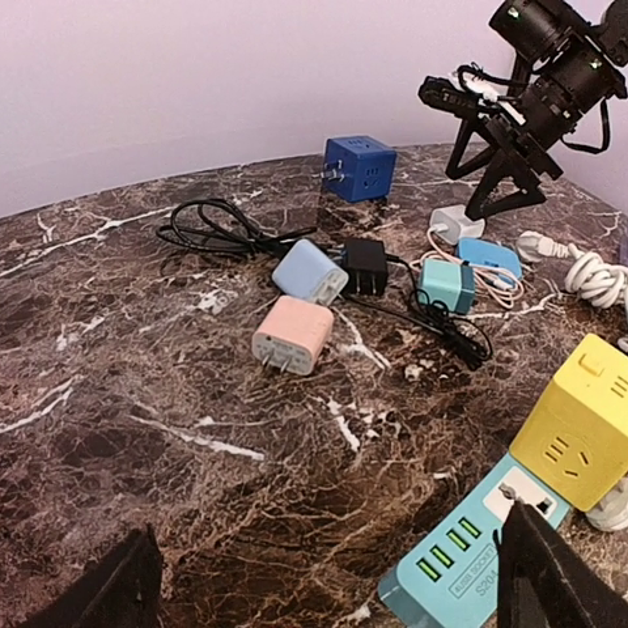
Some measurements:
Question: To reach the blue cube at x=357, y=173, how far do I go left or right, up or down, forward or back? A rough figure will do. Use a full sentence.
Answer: In the tool frame, the blue cube at x=357, y=173 is offset from the fingertips by 0.06 m to the right, 0.04 m up and 0.43 m forward.

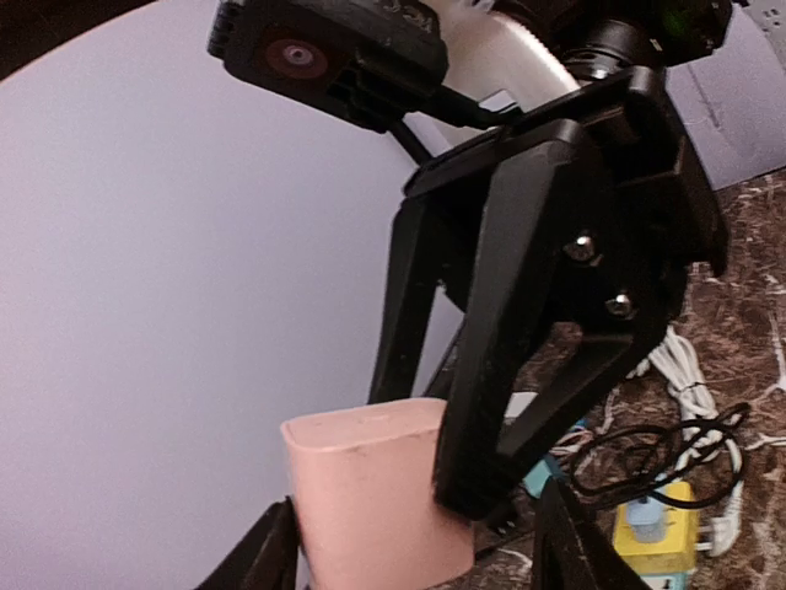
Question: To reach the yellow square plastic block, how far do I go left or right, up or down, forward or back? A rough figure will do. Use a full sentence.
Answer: In the tool frame, the yellow square plastic block is offset from the fingertips by 0.21 m to the right, 0.17 m down and 0.06 m forward.

